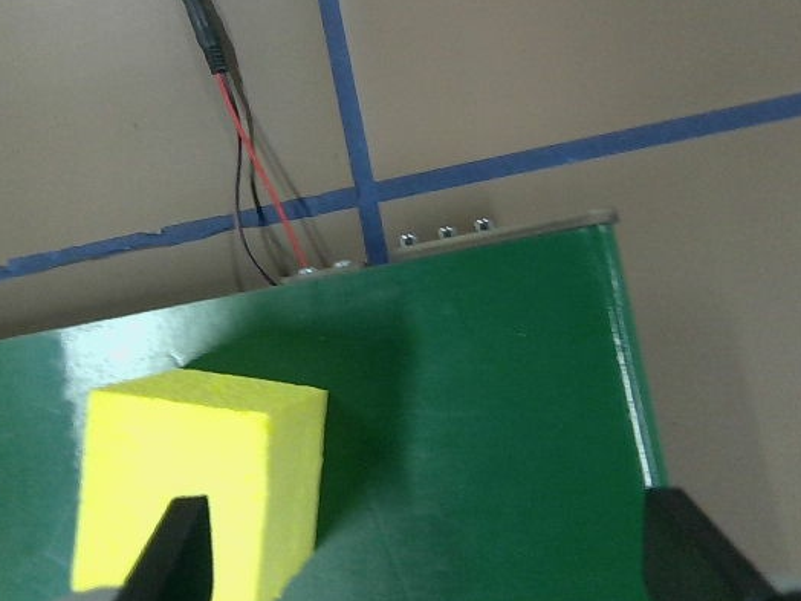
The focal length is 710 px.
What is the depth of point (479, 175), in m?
0.32
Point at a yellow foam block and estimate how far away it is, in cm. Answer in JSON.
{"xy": [236, 441], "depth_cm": 20.5}
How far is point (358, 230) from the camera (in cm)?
33.4
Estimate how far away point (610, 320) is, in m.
0.24
